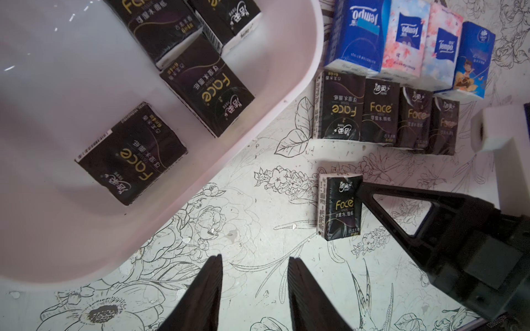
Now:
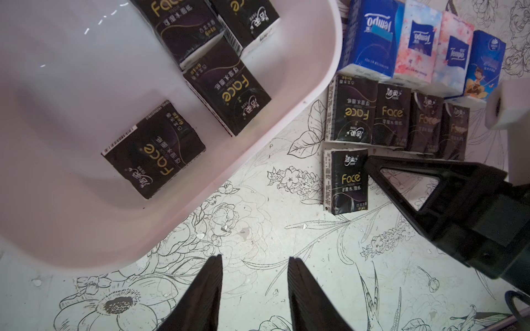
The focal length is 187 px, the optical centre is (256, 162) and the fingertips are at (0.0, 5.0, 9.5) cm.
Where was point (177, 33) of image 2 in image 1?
[151, 30]
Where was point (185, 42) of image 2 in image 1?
[160, 40]
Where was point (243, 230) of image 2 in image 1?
[231, 232]
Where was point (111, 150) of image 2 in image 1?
[85, 156]
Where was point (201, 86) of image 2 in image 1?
[179, 86]
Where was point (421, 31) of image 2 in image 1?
[409, 23]
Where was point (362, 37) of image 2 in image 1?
[347, 31]
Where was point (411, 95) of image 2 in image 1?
[399, 90]
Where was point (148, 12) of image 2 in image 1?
[119, 9]
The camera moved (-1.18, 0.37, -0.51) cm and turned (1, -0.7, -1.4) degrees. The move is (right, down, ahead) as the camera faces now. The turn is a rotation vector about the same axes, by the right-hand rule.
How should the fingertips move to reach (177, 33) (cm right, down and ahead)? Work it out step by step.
Match in image 1: (151, 30)
Lens distortion: small
Corrected for the turn = (151, 30) rotated by (-1, 0.7, 1.4) degrees = (158, 33)
Disparity in x = 158 - 177 = -19 px
Pixels from centre = 158 - 256 = -98 px
Depth = (focal length * move right - pixels from centre * move ahead) / disparity = (187 * (-1.18) - (-98) * (-0.51)) / (-19) = (-220.66 - 49.98) / (-19) = -270.64 / (-19) = 14.2 cm
Right of the camera ~ -6.0 cm
Down from the camera ~ -9.2 cm
From the fingertips = (right, down, depth) - fingertips = (-6.0, -9.2, 14.2) - (0.0, 5.0, 9.5) = (-6.0, -14.2, 4.7) cm
Would the fingertips close on that exact spot? no
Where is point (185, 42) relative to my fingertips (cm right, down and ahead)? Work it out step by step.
Match in image 1: (160, 40)
Lens distortion: small
Corrected for the turn = (160, 40) rotated by (-1, 0.7, 1.4) degrees = (167, 43)
Disparity in x = 167 - 185 = -18 px
Pixels from centre = 167 - 256 = -89 px
Depth = (focal length * move right - pixels from centre * move ahead) / disparity = (187 * (-1.18) - (-89) * (-0.51)) / (-18) = (-220.66 - 45.39) / (-18) = -266.05 / (-18) = 14.8 cm
Right of the camera ~ -5.7 cm
Down from the camera ~ -9.0 cm
From the fingertips = (right, down, depth) - fingertips = (-5.7, -9.0, 14.8) - (0.0, 5.0, 9.5) = (-5.7, -14.0, 5.3) cm
Would the fingertips close on that exact spot? no
